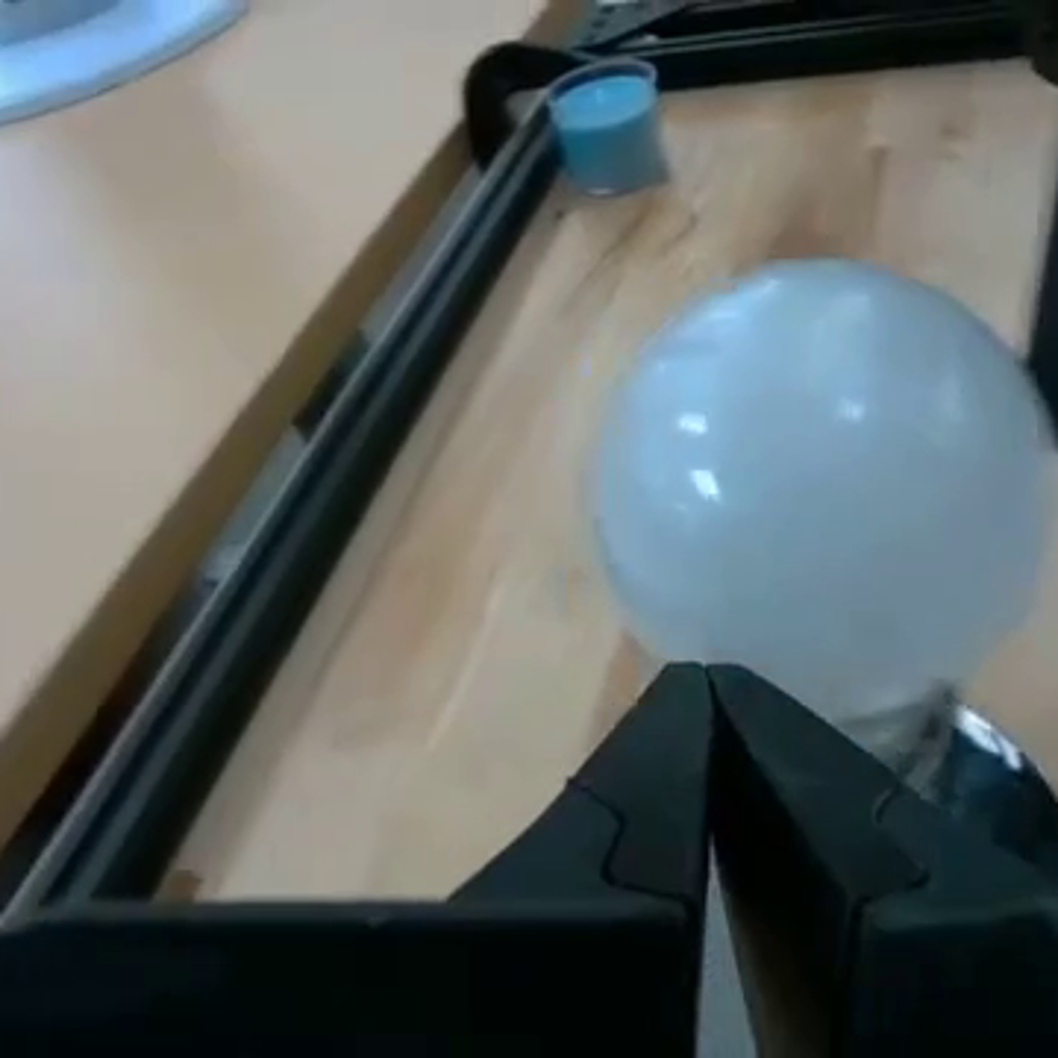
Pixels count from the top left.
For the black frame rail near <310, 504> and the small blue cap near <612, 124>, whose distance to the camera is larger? the small blue cap
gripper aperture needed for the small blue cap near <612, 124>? ~5 centimetres
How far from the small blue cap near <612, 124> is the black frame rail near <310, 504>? ~23 centimetres
